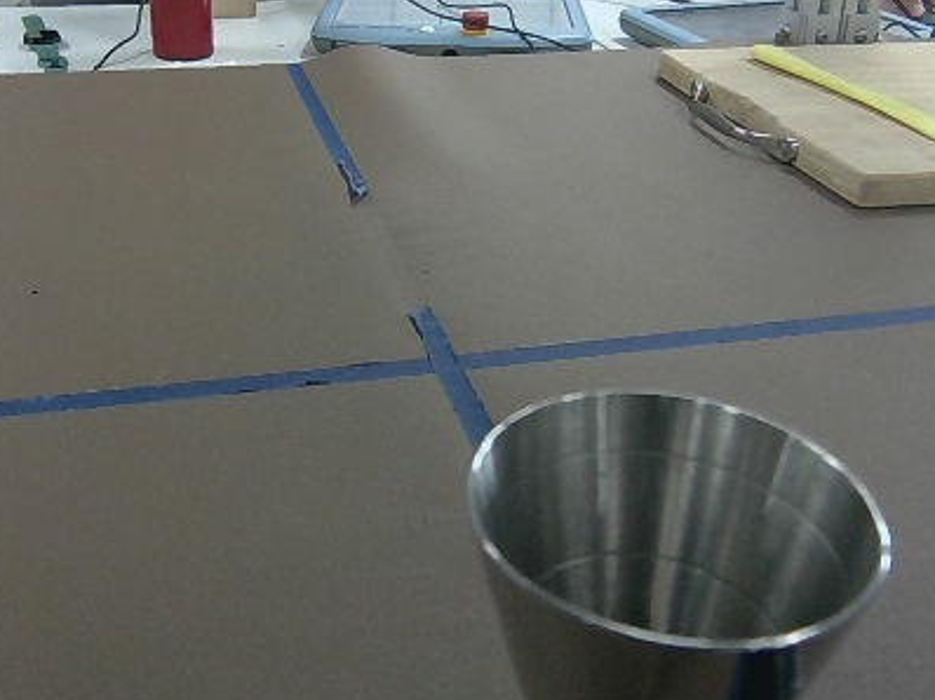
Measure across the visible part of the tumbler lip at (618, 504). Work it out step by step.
True size ~ 4.8 cm
Endpoints: (470, 467), (889, 572)
Size in the image = sqrt((889 - 470)**2 + (572 - 467)**2) = 432 px
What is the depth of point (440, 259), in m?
0.463
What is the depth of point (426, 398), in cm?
36.5
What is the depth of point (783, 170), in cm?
57.1
